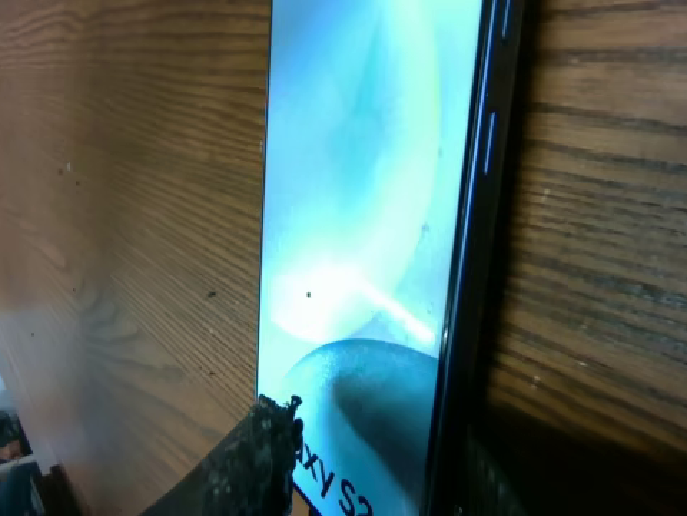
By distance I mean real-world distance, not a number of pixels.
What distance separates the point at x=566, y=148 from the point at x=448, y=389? about 4.7 cm
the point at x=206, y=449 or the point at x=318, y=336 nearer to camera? the point at x=318, y=336
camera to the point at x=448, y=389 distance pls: about 8.2 cm
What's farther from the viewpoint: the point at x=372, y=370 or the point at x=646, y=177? the point at x=372, y=370
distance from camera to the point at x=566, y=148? about 7.6 cm
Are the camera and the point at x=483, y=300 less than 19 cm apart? yep
